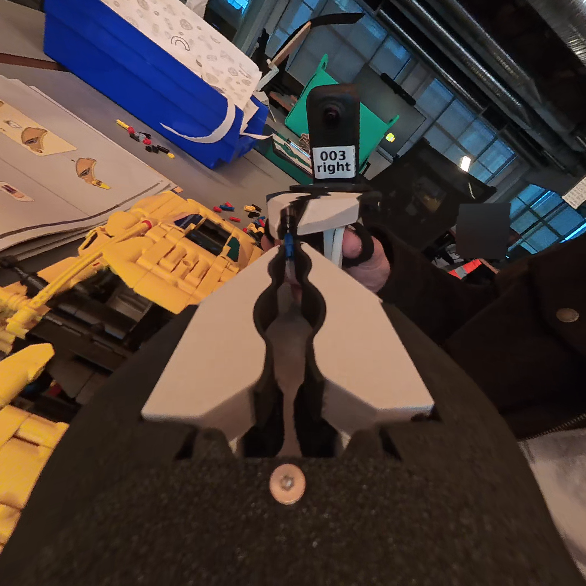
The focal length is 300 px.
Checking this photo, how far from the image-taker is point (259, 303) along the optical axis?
0.096 meters

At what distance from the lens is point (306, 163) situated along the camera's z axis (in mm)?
948

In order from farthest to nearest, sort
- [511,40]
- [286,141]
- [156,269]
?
[511,40], [286,141], [156,269]

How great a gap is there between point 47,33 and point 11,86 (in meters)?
0.156

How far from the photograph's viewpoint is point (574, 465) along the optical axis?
0.842ft

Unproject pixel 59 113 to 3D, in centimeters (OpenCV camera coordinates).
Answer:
(-25.4, -19.8, 31.7)

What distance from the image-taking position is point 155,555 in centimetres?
4.5

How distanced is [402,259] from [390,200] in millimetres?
1055

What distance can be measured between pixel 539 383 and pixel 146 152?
0.498 metres

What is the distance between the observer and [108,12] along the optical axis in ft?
1.157

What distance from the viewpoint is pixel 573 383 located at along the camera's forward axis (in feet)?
0.870

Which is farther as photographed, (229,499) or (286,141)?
(286,141)

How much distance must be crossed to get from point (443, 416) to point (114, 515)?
0.204ft

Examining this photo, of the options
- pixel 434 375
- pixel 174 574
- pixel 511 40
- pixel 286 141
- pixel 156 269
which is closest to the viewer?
pixel 174 574

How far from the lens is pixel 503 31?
393.6 cm

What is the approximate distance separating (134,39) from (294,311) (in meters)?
0.402

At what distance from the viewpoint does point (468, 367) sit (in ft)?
1.075

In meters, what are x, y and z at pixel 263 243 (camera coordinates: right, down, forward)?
(-0.025, -0.045, 0.259)

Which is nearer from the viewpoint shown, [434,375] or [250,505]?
[250,505]

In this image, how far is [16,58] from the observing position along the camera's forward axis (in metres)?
0.342

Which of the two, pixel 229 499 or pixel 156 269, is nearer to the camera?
pixel 229 499

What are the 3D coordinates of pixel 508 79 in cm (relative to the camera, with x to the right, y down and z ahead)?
(329.6, -328.4, 436.8)

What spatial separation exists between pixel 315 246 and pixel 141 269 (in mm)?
123
